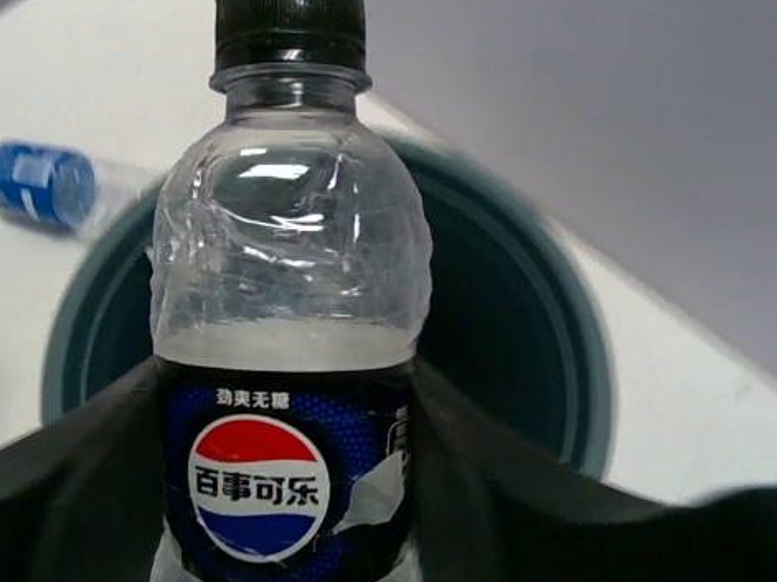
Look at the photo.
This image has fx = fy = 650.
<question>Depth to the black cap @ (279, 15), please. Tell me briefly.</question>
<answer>The black cap @ (279, 15) is at a depth of 12.2 cm.</answer>
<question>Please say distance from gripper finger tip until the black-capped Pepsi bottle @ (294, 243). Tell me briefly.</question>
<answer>The distance separating the black-capped Pepsi bottle @ (294, 243) from the fingertips is 4.0 cm.</answer>
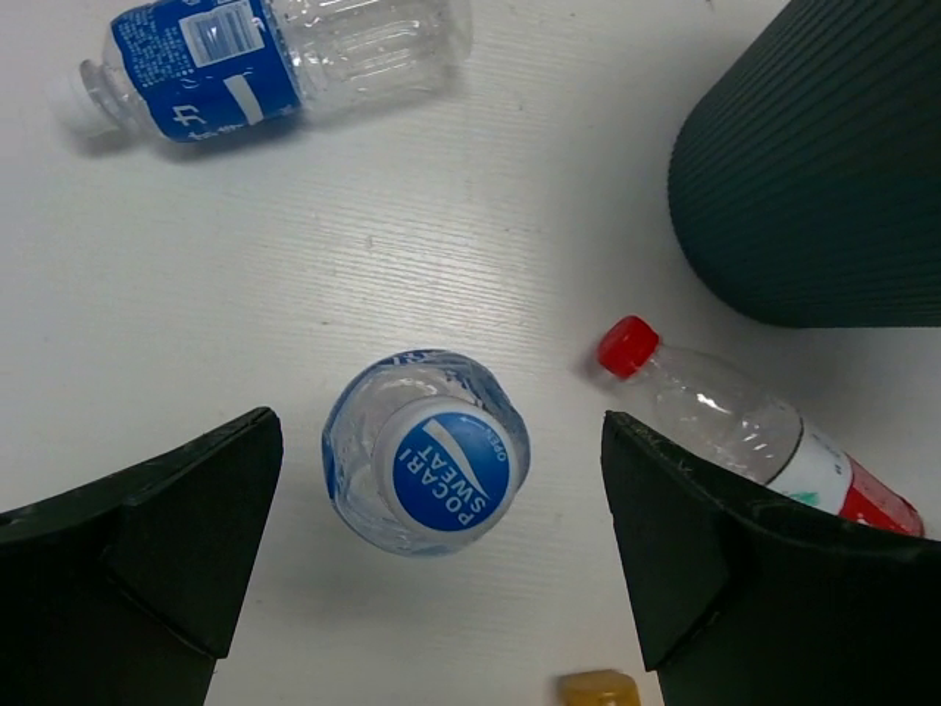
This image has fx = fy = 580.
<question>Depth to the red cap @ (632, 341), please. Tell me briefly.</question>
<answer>The red cap @ (632, 341) is at a depth of 29.3 cm.</answer>
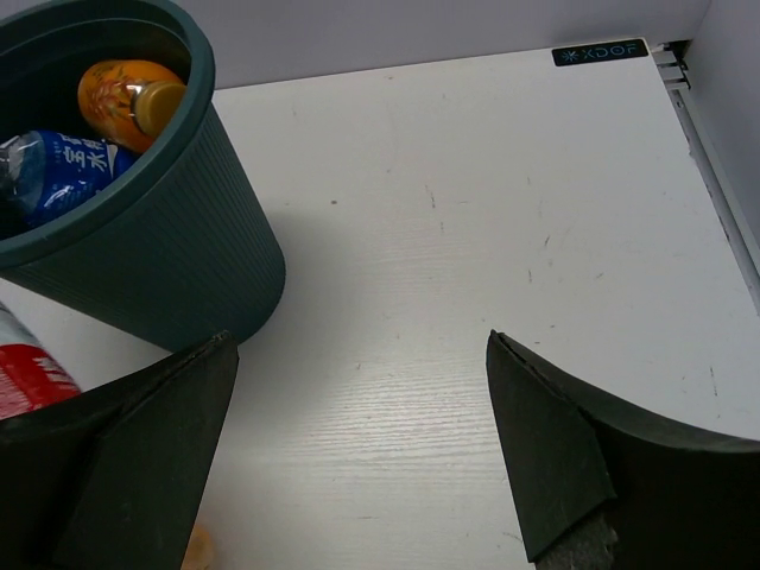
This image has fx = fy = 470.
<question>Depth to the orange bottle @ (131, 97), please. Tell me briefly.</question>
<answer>The orange bottle @ (131, 97) is at a depth of 31.5 cm.</answer>
